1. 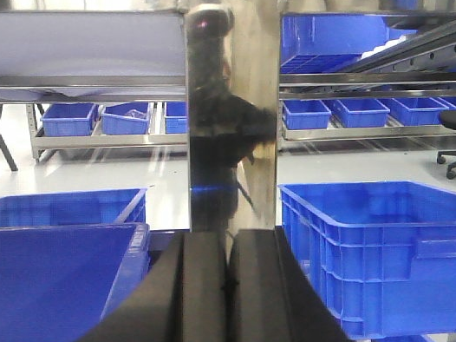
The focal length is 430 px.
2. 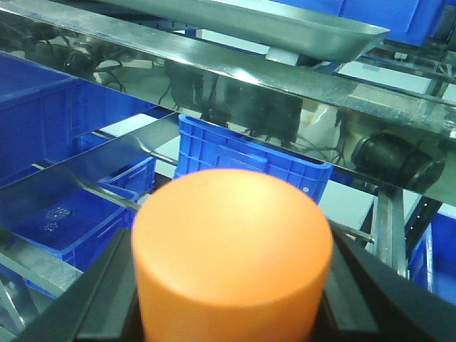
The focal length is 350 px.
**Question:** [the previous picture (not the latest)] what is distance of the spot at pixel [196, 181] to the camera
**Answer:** roughly 0.190 metres

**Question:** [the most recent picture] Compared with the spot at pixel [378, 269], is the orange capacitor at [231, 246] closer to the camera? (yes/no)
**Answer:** yes

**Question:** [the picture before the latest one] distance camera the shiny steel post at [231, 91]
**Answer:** roughly 0.180 metres

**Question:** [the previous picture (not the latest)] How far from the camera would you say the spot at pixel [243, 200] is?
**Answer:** roughly 0.195 metres

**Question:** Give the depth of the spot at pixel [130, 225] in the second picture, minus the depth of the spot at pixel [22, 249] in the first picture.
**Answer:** 0.476 metres

